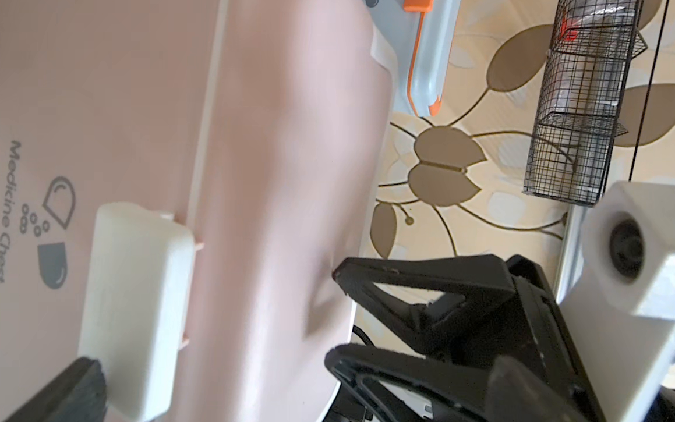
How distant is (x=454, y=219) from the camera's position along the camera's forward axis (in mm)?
803

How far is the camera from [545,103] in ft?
2.17

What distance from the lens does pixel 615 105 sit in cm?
65.7

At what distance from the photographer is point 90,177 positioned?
0.13 m

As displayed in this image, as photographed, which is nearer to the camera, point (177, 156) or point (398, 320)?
point (177, 156)

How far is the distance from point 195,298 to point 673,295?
145 millimetres

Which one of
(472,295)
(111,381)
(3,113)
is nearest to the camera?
(111,381)

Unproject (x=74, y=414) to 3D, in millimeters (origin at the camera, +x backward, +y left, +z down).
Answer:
(-83, 56, 40)

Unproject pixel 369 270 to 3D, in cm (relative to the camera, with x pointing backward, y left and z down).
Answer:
(-19.4, -1.4, 2.5)

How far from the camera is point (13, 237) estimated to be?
14.7 centimetres

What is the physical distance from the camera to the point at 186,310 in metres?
0.12

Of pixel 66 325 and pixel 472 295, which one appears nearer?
pixel 66 325

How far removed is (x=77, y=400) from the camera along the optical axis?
0.275ft

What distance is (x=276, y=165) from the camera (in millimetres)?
121

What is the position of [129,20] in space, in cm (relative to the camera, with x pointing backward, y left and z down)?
(-11.9, 7.1, -6.1)

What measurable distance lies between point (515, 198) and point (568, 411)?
0.74 metres

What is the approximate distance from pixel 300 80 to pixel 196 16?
0.04m

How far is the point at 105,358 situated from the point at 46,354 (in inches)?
2.79

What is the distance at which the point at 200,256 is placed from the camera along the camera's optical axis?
0.12 m

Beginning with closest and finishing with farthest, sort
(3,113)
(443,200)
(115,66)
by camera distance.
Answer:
(115,66), (3,113), (443,200)

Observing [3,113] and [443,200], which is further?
[443,200]

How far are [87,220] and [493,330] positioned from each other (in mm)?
182

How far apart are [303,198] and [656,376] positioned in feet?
0.43
